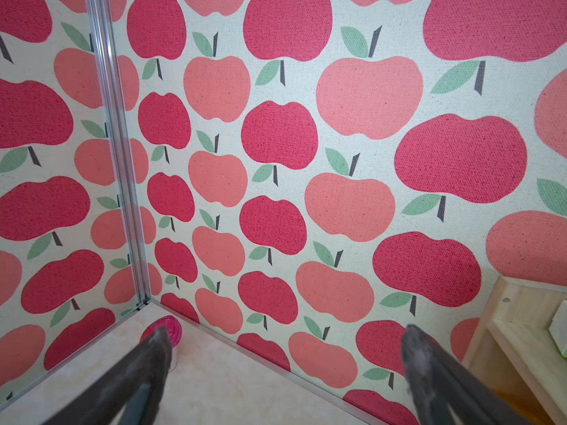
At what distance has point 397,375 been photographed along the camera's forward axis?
565 millimetres

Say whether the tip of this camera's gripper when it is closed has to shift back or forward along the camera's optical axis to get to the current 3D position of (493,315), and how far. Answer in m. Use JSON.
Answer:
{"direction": "forward", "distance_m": 0.207}

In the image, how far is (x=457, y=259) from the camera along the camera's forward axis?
1.472 ft

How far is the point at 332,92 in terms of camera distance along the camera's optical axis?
0.456 meters

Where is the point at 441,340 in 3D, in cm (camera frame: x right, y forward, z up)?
(32.7, 50.2, -24.7)

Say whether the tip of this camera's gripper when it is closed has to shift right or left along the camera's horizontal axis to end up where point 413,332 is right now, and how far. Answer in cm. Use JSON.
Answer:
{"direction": "right", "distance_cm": 4.9}

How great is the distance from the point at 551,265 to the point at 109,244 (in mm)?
1055

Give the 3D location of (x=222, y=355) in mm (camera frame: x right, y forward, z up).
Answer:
(-180, 708, -388)

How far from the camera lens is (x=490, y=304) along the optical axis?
1.017ft

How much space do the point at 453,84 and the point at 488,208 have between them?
204 mm

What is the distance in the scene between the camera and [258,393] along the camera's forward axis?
2.050 ft

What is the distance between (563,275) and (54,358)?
3.878 feet

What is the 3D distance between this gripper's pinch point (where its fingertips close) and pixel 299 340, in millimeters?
624

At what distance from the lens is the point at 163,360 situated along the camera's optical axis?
0.312ft

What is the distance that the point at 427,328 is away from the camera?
508 millimetres

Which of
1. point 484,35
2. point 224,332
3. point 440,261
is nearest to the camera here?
point 484,35

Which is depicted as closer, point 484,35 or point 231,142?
point 484,35

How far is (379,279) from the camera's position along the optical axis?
0.522 metres

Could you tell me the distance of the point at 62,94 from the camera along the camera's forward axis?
566mm

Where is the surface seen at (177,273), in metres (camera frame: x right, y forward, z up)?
(-0.355, 0.798, -0.188)

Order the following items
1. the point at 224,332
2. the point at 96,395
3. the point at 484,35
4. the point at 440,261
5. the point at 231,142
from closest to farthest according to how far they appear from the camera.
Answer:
1. the point at 96,395
2. the point at 484,35
3. the point at 440,261
4. the point at 231,142
5. the point at 224,332

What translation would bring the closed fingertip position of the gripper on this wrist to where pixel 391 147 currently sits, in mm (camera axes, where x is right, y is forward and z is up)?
(202, 345, 162)

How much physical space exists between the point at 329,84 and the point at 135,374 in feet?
1.604

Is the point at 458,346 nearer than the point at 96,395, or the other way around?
the point at 96,395

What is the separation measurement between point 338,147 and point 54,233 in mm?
738

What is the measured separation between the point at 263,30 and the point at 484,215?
527mm

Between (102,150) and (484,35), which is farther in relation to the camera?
(102,150)
